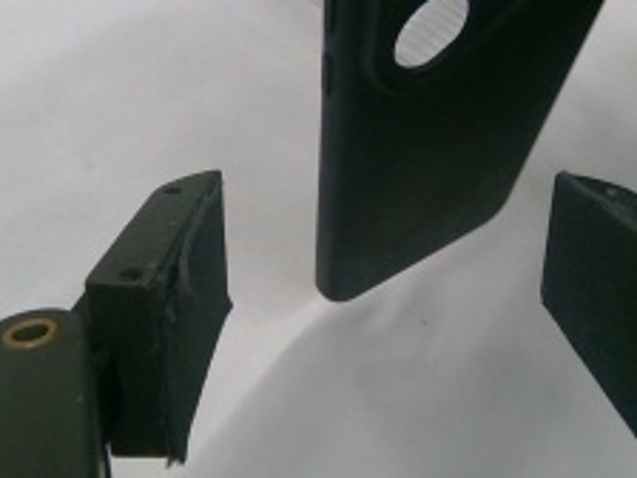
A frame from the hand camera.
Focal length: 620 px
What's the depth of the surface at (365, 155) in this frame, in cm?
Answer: About 13.4 cm.
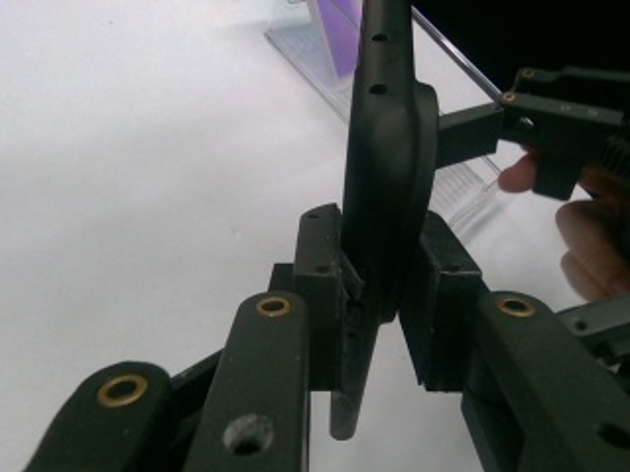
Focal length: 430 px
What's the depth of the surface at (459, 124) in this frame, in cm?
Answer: About 18.7 cm.
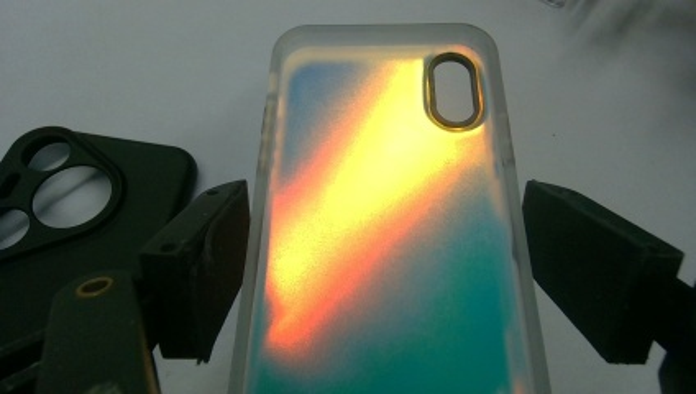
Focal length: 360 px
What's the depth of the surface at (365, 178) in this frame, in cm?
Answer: About 9.1 cm.
